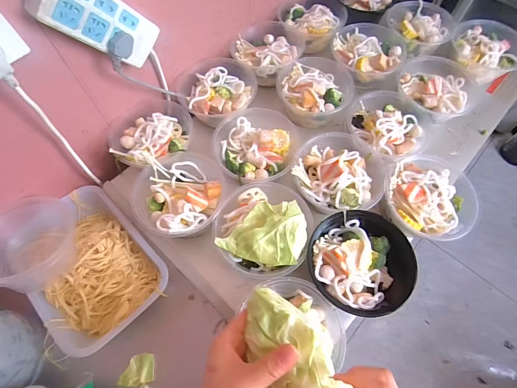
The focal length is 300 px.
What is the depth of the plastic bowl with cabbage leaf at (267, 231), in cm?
51.8
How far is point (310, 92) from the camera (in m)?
0.635
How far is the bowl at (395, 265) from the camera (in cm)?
49.7
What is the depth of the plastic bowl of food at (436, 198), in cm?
55.4
